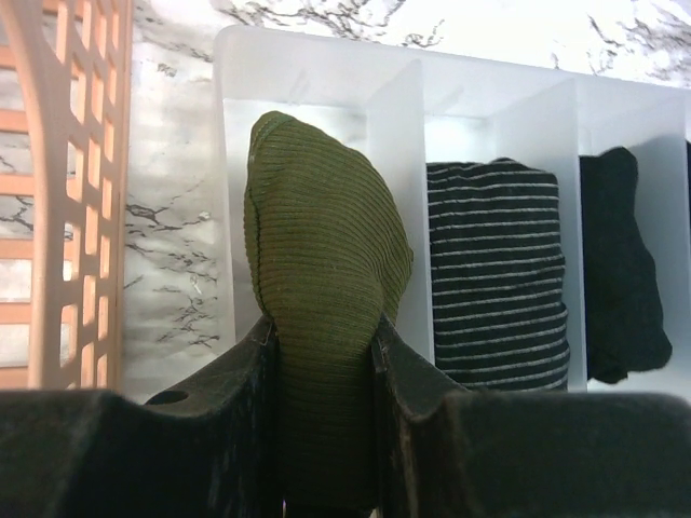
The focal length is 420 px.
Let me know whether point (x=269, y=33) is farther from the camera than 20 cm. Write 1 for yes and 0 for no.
0
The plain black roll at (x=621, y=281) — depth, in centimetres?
roughly 18.6 cm
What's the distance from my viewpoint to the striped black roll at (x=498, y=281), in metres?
roughly 0.161 m
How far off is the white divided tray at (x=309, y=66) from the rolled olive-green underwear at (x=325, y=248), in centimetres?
roughly 8.3 cm
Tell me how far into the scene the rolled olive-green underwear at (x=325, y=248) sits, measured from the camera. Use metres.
roughly 0.117 m
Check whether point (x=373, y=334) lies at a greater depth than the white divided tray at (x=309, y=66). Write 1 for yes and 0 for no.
0
